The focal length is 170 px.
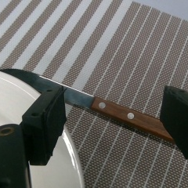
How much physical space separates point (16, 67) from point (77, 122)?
8.8 centimetres

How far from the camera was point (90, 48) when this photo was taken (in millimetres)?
187

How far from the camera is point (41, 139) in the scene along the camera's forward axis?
69 millimetres

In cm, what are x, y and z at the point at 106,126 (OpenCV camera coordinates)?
(1.2, 3.1, 16.1)

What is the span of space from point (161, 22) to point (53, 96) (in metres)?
0.17

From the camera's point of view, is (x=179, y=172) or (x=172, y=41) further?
(x=172, y=41)

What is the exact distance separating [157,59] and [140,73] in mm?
24

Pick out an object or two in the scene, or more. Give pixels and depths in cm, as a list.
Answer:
- wooden-handled knife (122,114): 15.4 cm
- striped mat (178,59): 17.9 cm

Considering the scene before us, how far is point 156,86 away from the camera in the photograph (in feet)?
0.56

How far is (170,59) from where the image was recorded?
179 mm

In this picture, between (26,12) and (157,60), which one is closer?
(157,60)

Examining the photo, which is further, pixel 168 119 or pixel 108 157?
pixel 108 157

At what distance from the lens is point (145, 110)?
164mm

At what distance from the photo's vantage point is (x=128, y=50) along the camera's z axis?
0.604 ft

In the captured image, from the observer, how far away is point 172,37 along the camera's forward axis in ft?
0.62

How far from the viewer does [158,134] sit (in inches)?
5.79

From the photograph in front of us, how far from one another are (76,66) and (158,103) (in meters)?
0.09

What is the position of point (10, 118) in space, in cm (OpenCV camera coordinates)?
(-6.7, 2.0, 13.9)
